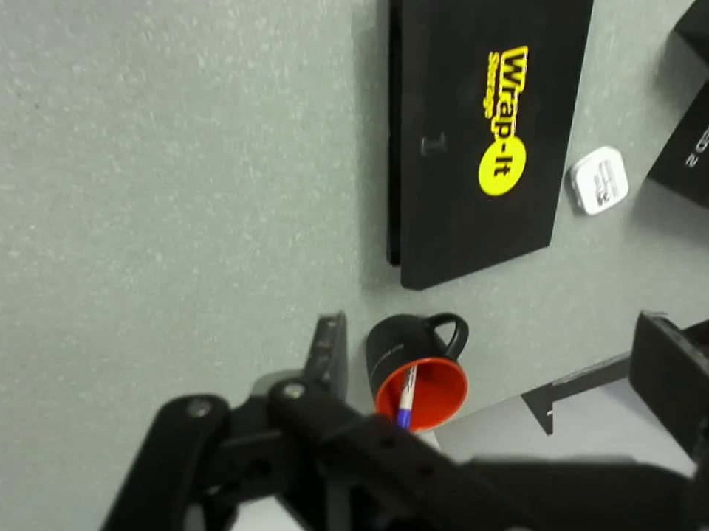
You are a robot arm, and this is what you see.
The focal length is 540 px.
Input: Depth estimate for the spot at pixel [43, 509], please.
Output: Roughly 595 millimetres from the viewpoint.
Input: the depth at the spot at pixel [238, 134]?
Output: Somewhere near 433 millimetres.
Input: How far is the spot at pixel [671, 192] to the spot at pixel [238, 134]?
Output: Looks like 433 millimetres.
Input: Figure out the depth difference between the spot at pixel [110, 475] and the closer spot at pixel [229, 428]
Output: 479 millimetres, approximately.
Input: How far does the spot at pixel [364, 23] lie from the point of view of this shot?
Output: I'd say 407 millimetres.
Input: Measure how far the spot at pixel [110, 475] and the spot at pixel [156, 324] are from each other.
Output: About 204 millimetres apart.
